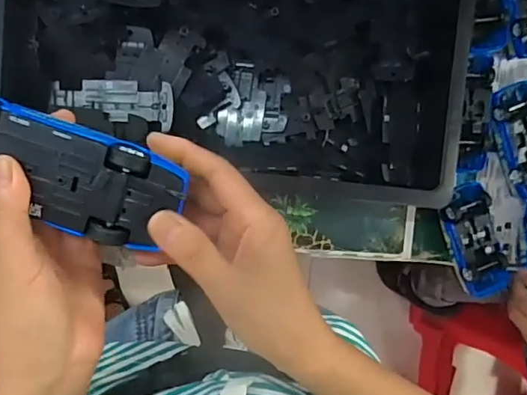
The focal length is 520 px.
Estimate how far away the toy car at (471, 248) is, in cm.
59.8
